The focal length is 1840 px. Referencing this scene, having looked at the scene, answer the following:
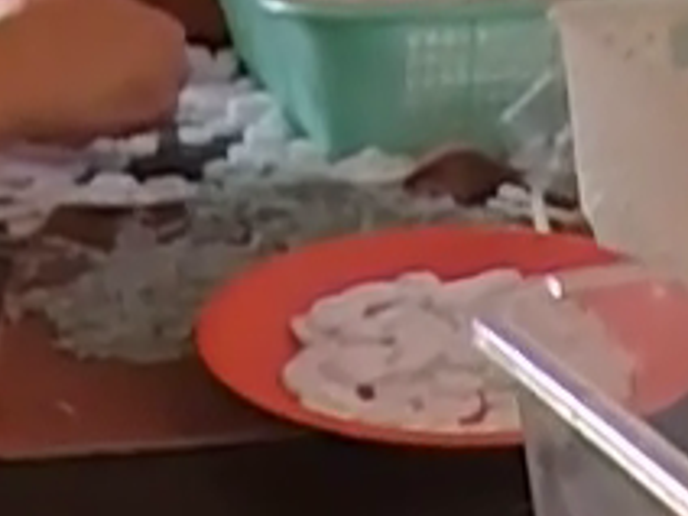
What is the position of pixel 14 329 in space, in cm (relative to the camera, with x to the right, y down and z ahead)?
(-13.2, 2.9, 75.7)

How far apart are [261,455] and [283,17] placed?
330mm

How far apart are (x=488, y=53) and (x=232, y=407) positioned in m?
0.362

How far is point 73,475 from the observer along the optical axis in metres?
0.661

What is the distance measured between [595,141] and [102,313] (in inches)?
10.64

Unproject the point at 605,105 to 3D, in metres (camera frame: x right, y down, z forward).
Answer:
(0.128, -0.075, 0.896)

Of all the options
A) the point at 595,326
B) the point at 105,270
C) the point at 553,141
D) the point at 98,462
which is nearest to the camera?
the point at 98,462

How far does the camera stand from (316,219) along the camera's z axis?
2.928 feet

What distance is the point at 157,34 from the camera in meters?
0.812

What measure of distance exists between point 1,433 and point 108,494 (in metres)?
0.056

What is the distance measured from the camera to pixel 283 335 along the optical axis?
72.2cm

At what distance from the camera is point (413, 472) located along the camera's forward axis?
61.0 centimetres

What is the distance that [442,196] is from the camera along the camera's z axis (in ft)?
2.988

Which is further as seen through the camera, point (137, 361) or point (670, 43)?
point (670, 43)

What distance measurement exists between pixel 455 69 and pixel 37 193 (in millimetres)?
227

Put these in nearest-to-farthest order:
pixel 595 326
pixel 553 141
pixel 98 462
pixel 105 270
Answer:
pixel 98 462, pixel 595 326, pixel 105 270, pixel 553 141

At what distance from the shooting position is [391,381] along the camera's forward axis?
0.687 meters

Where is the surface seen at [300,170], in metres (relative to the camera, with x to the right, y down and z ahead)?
(-0.023, -0.047, 0.992)

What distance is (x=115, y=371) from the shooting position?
72.4cm

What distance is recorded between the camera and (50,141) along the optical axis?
0.902 metres

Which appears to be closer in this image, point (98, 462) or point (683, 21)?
point (98, 462)

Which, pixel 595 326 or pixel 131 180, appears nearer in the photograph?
pixel 595 326

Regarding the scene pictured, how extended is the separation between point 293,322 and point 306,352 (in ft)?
0.041
